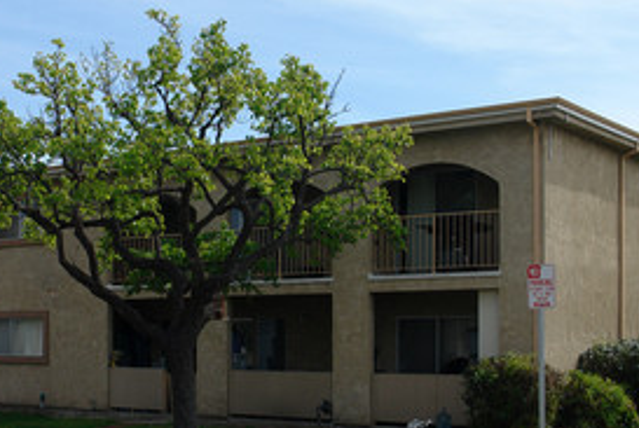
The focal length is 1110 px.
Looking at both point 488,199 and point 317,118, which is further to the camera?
point 488,199

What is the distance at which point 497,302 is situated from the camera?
66.5 feet

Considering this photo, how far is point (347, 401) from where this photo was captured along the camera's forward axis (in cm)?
2122

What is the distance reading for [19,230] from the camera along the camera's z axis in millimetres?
26537

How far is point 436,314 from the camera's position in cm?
2288

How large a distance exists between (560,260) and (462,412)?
323cm

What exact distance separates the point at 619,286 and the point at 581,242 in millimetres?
1997

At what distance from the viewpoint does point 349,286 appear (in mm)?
21424

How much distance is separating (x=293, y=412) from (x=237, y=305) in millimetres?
3653

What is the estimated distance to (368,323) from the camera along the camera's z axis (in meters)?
21.3

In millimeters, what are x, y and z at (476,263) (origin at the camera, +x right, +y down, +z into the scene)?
(2840, 909, 20728)

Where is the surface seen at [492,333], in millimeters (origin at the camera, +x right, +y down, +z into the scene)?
(3066, 2141, 20213)

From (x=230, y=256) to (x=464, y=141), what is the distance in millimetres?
4956

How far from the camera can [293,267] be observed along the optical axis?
73.9 ft

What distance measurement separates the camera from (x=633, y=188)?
24.0m

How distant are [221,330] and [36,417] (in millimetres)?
4415

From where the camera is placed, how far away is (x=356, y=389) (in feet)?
69.3

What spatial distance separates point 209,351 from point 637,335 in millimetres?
8621

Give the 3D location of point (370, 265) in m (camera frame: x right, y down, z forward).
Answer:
(0.96, 0.99, 21.37)

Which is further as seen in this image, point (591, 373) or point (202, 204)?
point (202, 204)
